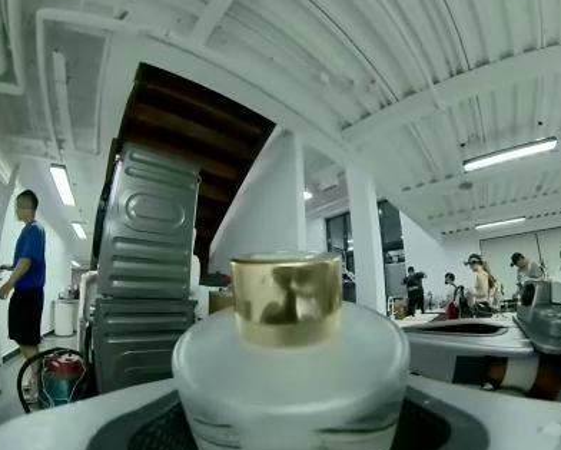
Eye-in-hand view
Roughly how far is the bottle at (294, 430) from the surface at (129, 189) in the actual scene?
Around 1.231 m.
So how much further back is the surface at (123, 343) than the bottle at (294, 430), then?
by 0.720 m
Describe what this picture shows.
A wide-angle view of a white-walled indoor workspace shows a pale, rounded object with a shiny gold top up close, with stacked grey panelled units, a staircase and several people behind it.
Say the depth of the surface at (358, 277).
About 1.999 m.
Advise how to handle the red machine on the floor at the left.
Mind the black hose when lifting it.
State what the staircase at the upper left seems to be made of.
The staircase seems to be made of dark brown wood.
